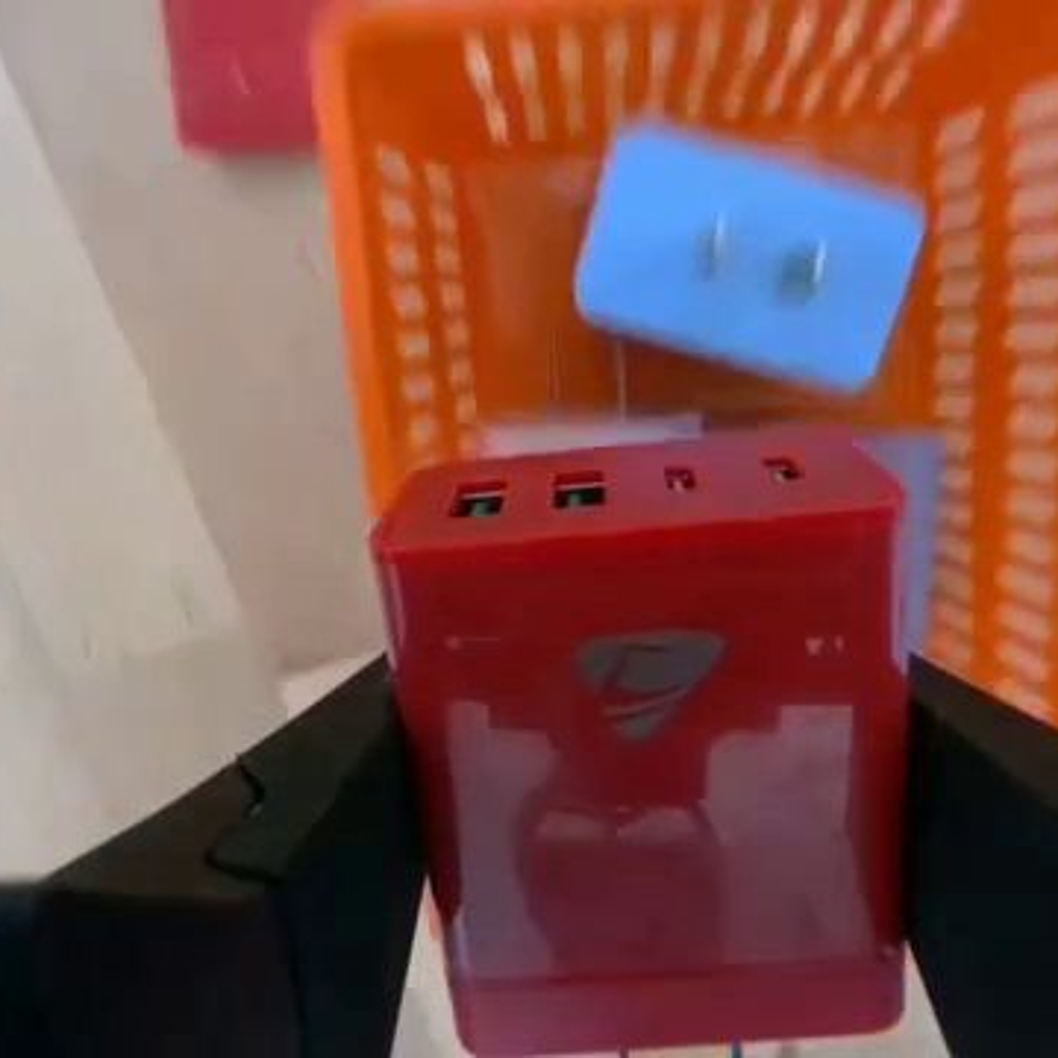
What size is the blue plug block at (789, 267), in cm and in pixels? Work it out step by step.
Physical size ≈ 4.6 cm
Endpoints: (590, 212), (904, 300)
Apparent size = √((904 - 590)² + (300 - 212)²) = 326 px
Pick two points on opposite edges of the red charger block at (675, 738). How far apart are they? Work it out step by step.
Physical size ≈ 4.2 cm
Endpoints: (413, 754), (903, 725)
Apparent size = √((903 - 413)² + (754 - 725)²) = 491 px
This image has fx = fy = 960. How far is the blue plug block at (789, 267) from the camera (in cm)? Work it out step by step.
Depth = focal length · physical size / apparent size = 960 · 4.6 / 326 = 13.5 cm
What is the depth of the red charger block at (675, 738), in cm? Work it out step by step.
Depth = focal length · physical size / apparent size = 960 · 4.2 / 491 = 8.2 cm
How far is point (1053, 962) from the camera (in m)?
0.07
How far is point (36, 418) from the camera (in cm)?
20.0
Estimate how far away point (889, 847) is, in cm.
8.5
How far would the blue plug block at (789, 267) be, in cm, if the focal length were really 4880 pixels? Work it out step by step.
Depth = focal length · physical size / apparent size = 4880 · 4.6 / 326 = 68.9 cm
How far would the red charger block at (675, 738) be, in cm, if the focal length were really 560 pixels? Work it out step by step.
Depth = focal length · physical size / apparent size = 560 · 4.2 / 491 = 4.8 cm
